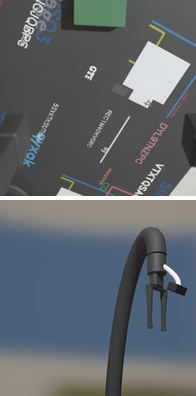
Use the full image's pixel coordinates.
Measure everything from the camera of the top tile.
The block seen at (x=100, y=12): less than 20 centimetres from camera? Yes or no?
no
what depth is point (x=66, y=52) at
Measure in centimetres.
Roughly 39.7 centimetres from the viewpoint.
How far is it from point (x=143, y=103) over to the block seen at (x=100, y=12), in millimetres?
150 millimetres
